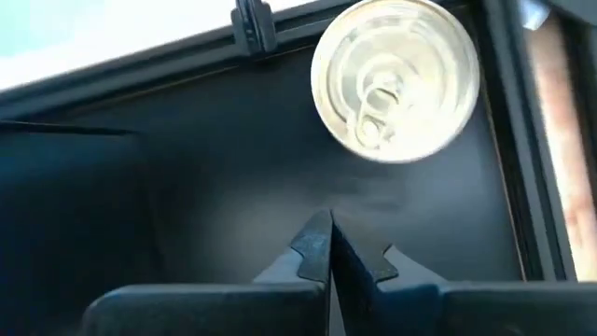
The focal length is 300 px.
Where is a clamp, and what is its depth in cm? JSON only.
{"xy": [249, 28], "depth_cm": 19.5}
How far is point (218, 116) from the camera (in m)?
0.217
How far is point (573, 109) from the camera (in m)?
0.200
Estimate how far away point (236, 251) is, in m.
0.222
